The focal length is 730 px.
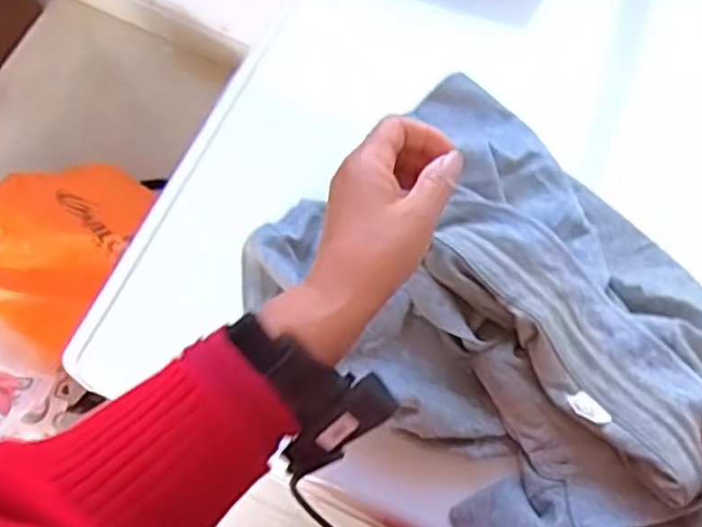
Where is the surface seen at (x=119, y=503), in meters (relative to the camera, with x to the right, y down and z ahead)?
(-0.110, 0.121, 0.377)

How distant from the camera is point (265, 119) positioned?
2.506 feet

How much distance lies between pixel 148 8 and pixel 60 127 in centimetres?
31.1

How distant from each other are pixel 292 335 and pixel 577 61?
756 millimetres

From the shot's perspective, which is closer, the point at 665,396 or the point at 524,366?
the point at 665,396

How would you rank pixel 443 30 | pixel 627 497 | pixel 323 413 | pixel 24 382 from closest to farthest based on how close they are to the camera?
pixel 323 413 → pixel 627 497 → pixel 443 30 → pixel 24 382

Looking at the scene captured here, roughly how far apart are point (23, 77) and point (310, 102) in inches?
44.88

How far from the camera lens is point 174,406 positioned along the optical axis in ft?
1.329

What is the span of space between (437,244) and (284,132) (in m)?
0.318

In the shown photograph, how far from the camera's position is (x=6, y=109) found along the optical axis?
1740 millimetres

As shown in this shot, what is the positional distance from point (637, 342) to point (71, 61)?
5.080 feet

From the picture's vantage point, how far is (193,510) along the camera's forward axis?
414 millimetres

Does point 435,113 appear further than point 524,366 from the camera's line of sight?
Yes

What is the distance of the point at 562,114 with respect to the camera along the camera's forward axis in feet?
3.453

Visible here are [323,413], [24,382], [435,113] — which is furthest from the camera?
[24,382]

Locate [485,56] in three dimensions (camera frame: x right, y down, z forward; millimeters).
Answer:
(180, -260, 956)

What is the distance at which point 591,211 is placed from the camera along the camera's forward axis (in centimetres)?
59.3

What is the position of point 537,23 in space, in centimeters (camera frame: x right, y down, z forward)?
(24.7, -30.5, 95.7)

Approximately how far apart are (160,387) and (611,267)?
1.153ft

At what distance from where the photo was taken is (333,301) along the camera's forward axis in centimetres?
41.9

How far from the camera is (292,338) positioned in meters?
0.411

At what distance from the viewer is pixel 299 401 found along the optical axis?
424 millimetres

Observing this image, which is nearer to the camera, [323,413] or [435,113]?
[323,413]
